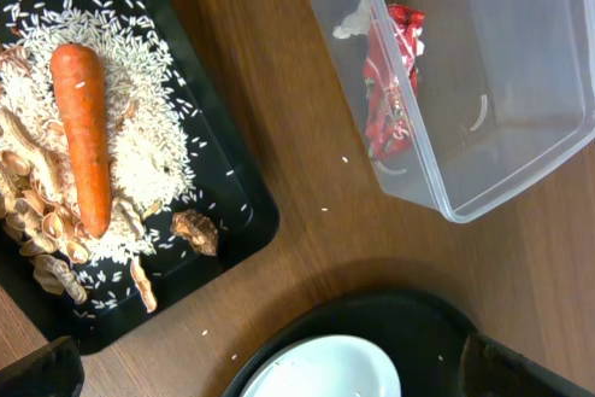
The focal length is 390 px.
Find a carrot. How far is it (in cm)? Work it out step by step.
Location: (76, 65)
Opposite edges: (72, 44), (104, 233)
Span in pixels = sqrt((104 - 72)**2 + (233 - 44)**2) = 192 px
Real span ~ 12.8 cm
Depth = focal length * real span / span in pixels = 390 * 12.8 / 192 = 26.0 cm
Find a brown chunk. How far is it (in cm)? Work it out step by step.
Location: (194, 227)
Opposite edges: (175, 213), (217, 247)
Span in pixels = sqrt((217 - 175)**2 + (247 - 213)**2) = 54 px
Real span ~ 4.3 cm
Depth = focal length * real span / span in pixels = 390 * 4.3 / 54 = 31.1 cm
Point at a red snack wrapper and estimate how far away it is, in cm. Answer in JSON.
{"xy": [387, 132], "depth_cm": 31.5}
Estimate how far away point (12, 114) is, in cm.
26.1
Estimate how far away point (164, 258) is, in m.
0.318
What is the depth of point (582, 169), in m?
0.480
